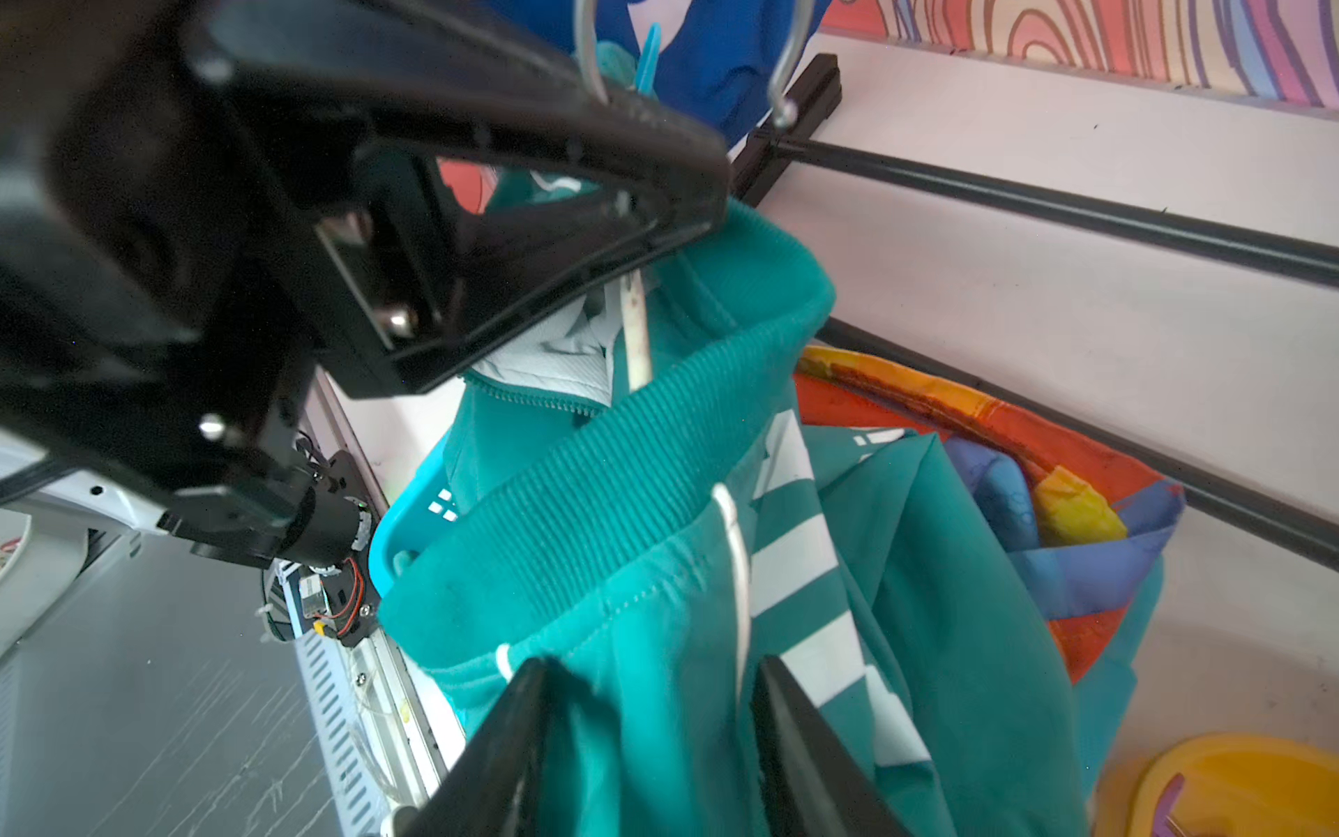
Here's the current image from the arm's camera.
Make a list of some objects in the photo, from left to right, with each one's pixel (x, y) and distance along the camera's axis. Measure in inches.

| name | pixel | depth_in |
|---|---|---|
| blue plastic basket | [423, 512] | 13.2 |
| blue cloth | [716, 69] | 12.3 |
| colorful patterned fabric | [1084, 522] | 7.4 |

